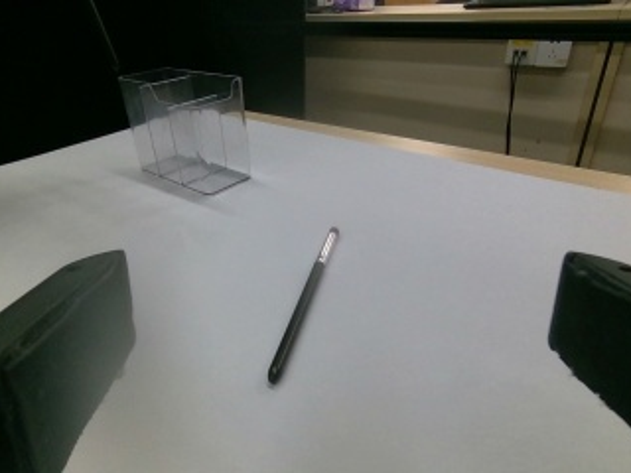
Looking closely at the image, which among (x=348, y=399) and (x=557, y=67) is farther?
(x=557, y=67)

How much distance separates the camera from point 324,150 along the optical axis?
50.4 centimetres

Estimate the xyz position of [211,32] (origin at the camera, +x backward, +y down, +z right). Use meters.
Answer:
(-1.132, -0.546, -0.277)

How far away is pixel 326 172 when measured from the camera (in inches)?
17.67

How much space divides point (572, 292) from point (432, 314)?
17.6cm

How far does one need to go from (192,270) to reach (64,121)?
0.78 m

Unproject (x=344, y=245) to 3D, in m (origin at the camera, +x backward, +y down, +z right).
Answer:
(-0.324, 0.007, 0.021)

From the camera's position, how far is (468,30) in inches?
50.01

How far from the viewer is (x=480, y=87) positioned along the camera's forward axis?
4.701 feet

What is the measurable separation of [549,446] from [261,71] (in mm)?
1320

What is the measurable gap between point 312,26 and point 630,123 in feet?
3.60

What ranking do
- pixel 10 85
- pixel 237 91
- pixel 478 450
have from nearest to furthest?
1. pixel 478 450
2. pixel 237 91
3. pixel 10 85

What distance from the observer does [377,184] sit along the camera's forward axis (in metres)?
0.42

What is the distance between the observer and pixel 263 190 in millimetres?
417

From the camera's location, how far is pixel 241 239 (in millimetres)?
338

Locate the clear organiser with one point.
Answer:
[188, 127]

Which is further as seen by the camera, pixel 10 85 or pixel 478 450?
pixel 10 85

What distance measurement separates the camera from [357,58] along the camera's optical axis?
1.64 meters
